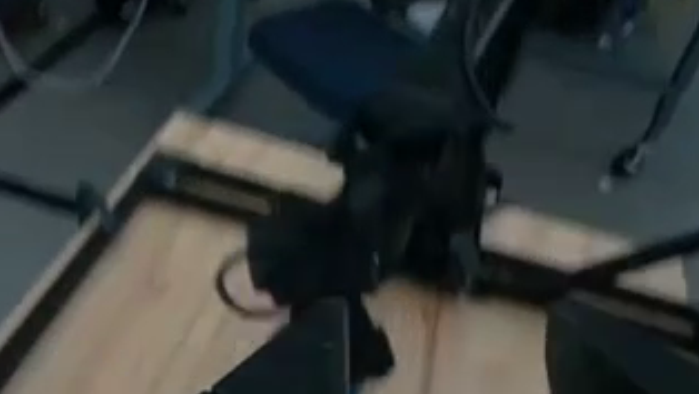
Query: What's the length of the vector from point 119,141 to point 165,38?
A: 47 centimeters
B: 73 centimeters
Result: B
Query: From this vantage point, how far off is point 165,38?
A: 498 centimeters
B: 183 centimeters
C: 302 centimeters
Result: C
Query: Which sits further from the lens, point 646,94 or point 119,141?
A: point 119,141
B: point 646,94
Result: B
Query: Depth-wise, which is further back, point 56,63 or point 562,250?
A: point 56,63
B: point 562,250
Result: A
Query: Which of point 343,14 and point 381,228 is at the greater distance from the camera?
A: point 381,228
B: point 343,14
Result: B
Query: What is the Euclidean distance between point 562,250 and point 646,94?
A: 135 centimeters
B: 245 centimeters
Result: B
